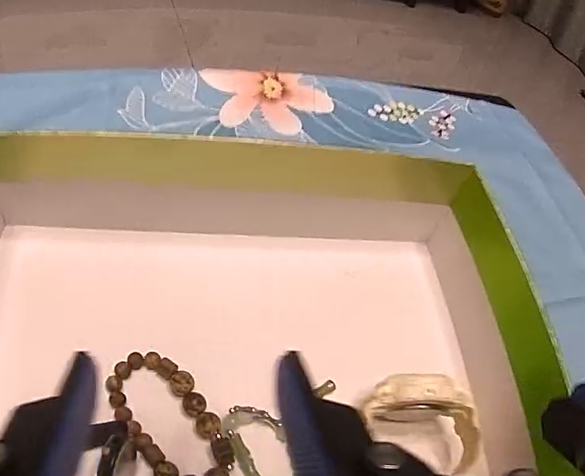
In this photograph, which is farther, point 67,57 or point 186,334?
point 67,57

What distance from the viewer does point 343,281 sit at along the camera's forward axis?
28.6cm

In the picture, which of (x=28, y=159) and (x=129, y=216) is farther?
(x=129, y=216)

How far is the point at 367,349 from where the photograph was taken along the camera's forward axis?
0.854ft

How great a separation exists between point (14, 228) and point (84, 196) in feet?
0.172

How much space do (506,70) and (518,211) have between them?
65.40 inches

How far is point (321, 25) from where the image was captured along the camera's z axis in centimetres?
155.7

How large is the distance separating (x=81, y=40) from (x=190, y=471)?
1.315 m

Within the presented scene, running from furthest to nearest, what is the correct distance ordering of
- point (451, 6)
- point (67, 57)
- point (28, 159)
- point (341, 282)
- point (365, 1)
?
point (451, 6)
point (365, 1)
point (67, 57)
point (341, 282)
point (28, 159)

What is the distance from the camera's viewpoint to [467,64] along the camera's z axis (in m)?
1.670

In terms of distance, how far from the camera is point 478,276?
0.867 feet

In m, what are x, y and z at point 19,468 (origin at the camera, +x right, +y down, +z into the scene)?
(-0.044, 0.040, 0.066)

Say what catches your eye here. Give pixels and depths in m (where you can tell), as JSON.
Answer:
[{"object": "green box", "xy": [225, 157], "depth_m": 0.238}, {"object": "brown bead bracelet", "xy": [165, 422]}]

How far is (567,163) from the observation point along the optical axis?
4.646ft

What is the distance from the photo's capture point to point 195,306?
0.821ft

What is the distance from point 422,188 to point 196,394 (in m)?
0.169

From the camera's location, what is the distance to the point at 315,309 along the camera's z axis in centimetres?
26.9

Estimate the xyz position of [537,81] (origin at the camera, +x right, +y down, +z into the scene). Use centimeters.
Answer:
(106.5, -63.6, 179.2)
